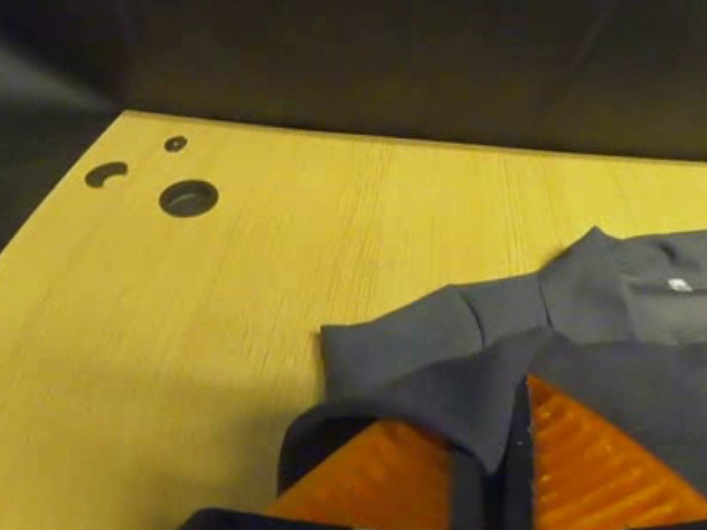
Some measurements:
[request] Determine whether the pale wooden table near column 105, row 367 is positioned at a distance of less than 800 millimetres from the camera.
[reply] Yes.
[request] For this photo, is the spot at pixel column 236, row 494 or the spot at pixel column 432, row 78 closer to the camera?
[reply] The spot at pixel column 236, row 494.
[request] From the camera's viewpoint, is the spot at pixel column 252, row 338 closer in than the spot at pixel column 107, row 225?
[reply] Yes.
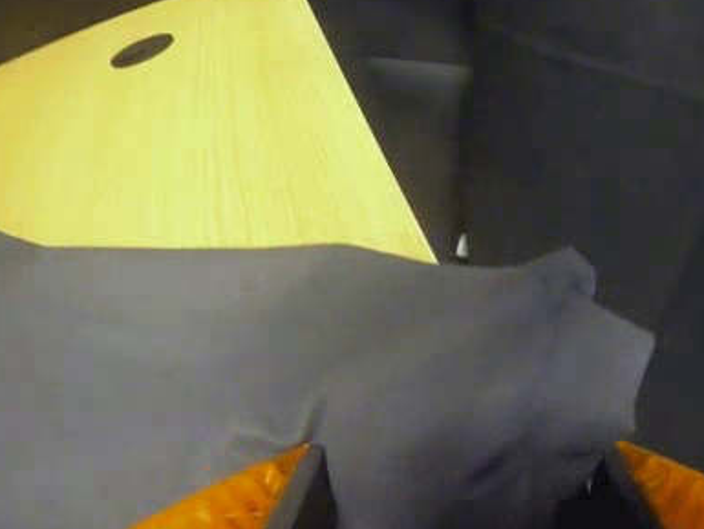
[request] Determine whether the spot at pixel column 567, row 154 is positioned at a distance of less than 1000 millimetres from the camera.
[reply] Yes.
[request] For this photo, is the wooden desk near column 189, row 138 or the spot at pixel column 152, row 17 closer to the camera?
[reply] The wooden desk near column 189, row 138.
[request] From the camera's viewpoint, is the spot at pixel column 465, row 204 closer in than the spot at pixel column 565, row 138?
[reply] No.
